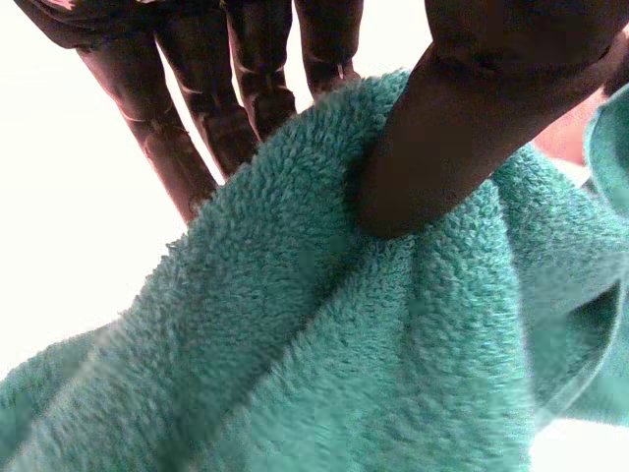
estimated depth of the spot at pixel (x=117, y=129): 24.2 in
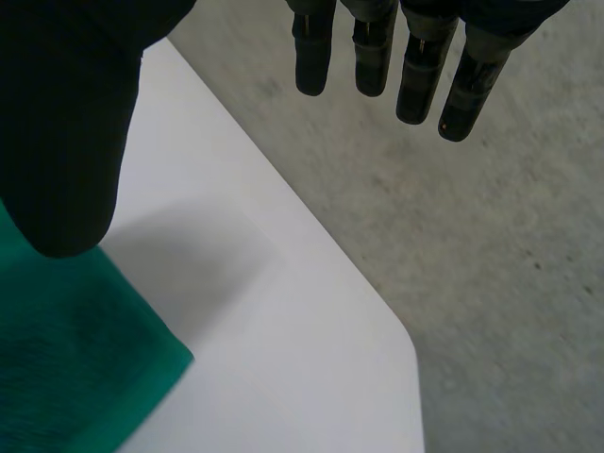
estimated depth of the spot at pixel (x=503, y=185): 19.7 in
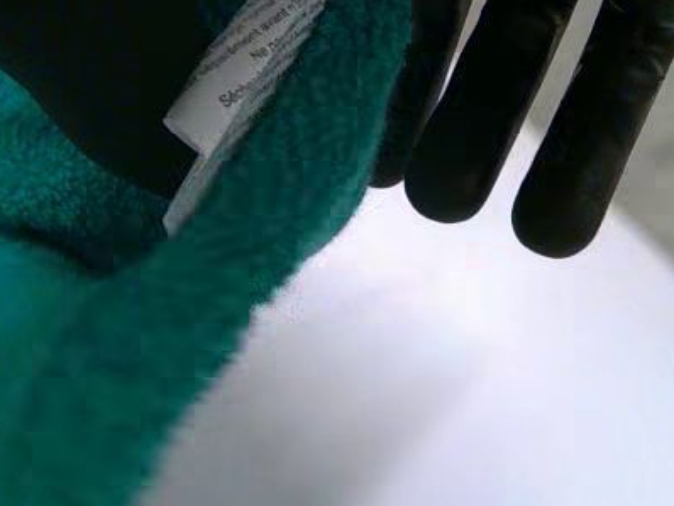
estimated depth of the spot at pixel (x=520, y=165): 25.0 in
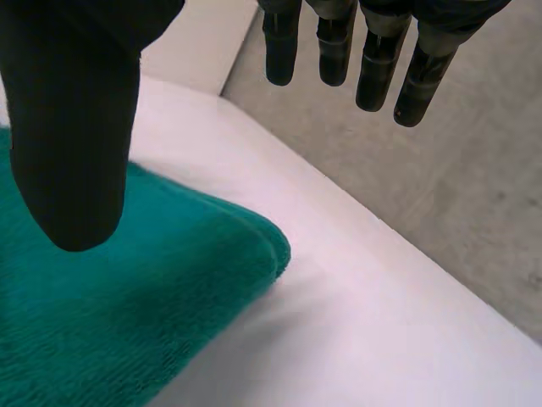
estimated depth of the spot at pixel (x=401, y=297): 17.8 in
